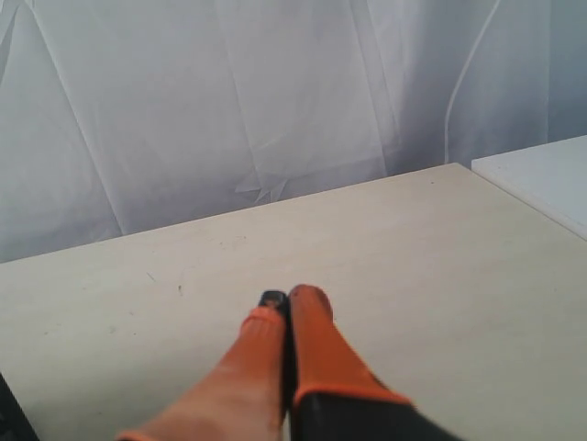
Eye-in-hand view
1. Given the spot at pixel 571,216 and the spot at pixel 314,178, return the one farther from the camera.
The spot at pixel 314,178.
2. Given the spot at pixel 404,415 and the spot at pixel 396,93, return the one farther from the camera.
The spot at pixel 396,93.
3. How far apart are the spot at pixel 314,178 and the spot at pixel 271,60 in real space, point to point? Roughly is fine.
21 cm.
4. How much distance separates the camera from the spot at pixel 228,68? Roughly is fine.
69 cm.
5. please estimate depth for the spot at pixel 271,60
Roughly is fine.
70 cm.
